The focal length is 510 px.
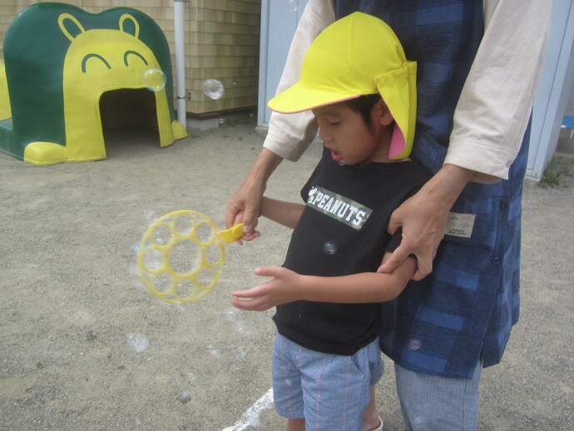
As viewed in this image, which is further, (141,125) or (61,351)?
(141,125)

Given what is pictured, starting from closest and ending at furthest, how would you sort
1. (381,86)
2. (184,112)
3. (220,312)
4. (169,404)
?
(381,86) < (169,404) < (220,312) < (184,112)

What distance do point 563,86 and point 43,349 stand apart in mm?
5129

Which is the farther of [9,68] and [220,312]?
[9,68]

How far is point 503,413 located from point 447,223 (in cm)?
127

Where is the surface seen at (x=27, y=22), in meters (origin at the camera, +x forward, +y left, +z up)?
(5.00, 2.55, 1.90)

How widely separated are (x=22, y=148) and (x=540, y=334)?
5056 mm

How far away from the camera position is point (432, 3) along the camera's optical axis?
3.89 ft

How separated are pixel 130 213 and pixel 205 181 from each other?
1.07m

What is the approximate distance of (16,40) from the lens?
4.97 m

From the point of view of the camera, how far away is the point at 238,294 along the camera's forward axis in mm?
1125

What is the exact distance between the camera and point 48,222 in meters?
3.81

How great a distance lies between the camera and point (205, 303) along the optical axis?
2801 millimetres

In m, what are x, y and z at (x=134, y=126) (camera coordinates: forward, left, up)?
(7.45, 2.23, 1.31)

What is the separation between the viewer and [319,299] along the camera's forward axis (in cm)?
119

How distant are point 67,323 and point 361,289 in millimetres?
1917

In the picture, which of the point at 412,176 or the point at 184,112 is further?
the point at 184,112

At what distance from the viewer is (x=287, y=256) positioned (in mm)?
1489

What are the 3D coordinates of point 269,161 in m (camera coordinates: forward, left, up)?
(1.60, 0.06, 0.17)

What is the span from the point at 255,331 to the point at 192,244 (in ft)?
3.83

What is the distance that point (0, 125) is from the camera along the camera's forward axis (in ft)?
18.7

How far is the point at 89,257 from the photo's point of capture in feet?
10.7

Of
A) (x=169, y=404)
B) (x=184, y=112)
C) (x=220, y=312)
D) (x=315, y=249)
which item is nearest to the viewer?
(x=315, y=249)
